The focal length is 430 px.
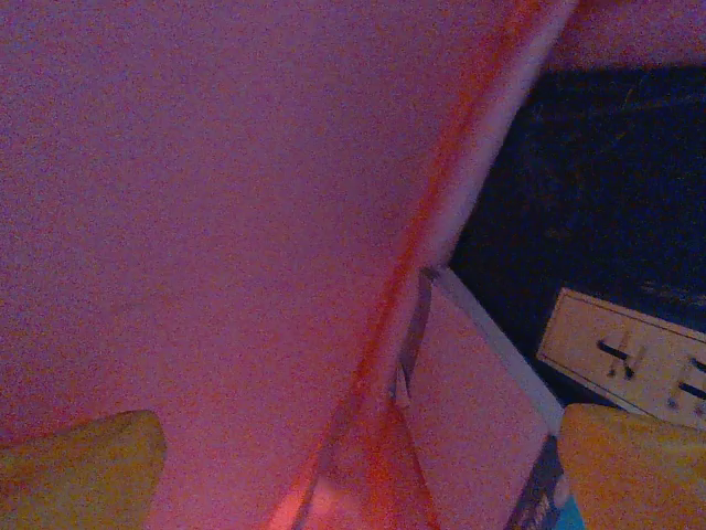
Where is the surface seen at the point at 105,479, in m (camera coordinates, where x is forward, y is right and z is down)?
(0.073, -0.043, 0.037)

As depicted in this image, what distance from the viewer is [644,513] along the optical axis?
6.8 cm

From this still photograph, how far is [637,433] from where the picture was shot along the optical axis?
0.07 meters

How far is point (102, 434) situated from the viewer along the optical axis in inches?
3.07

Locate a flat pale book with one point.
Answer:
(485, 420)

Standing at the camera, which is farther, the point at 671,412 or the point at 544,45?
the point at 544,45

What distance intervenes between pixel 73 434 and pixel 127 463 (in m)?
0.01

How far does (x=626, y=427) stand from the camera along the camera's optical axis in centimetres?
7.7

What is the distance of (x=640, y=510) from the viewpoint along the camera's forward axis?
0.07 metres

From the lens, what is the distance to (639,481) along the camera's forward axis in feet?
0.23

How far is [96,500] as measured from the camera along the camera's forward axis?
0.233 ft

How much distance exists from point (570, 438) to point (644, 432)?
0.056ft

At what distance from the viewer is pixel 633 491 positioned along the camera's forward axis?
0.231 feet

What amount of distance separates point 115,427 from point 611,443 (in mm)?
91

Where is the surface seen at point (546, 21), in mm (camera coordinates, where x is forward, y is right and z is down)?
(155, 69, -88)
